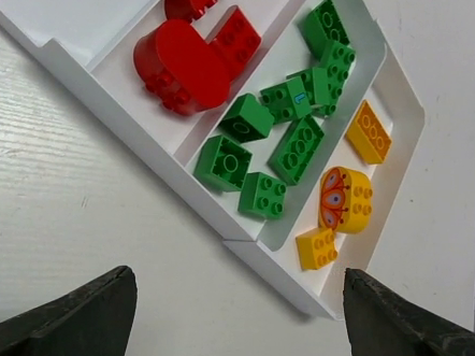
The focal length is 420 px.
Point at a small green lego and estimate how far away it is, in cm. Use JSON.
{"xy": [247, 123], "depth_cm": 31.9}
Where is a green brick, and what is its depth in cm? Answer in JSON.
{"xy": [224, 160], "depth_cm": 30.7}
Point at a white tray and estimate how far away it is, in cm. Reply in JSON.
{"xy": [81, 20], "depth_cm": 26.2}
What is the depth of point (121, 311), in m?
0.135
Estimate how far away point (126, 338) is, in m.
0.140
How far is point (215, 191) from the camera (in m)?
0.331
